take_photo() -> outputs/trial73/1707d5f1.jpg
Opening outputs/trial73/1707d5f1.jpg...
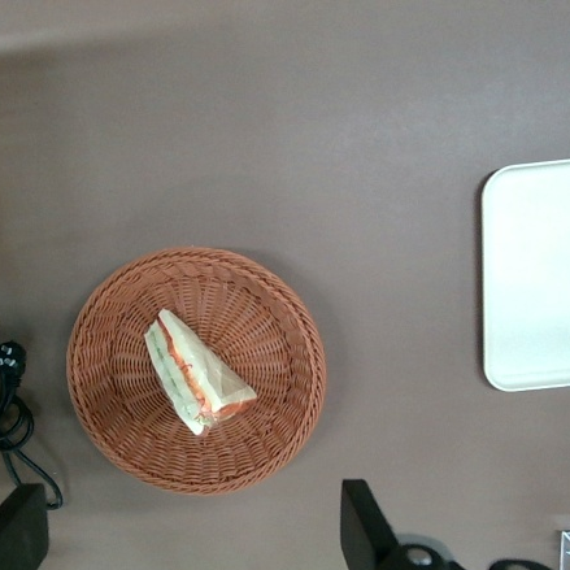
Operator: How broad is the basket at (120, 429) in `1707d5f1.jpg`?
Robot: 29.2 cm
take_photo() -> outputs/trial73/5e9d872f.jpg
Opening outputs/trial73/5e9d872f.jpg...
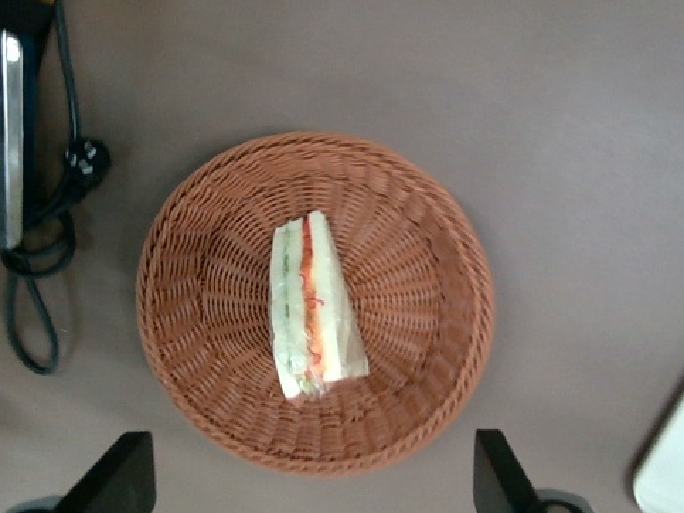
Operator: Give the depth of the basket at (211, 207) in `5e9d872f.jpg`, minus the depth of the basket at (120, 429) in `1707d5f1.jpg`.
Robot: -15.1 cm
